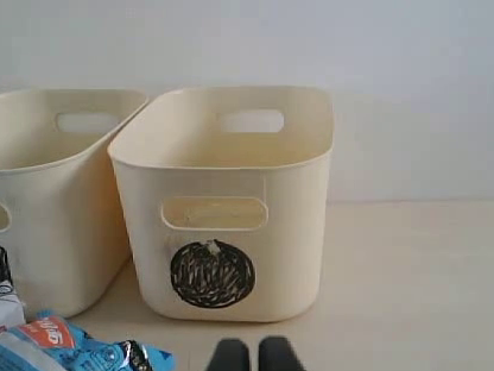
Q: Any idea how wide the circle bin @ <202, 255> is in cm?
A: 16
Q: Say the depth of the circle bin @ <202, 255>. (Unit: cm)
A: 45
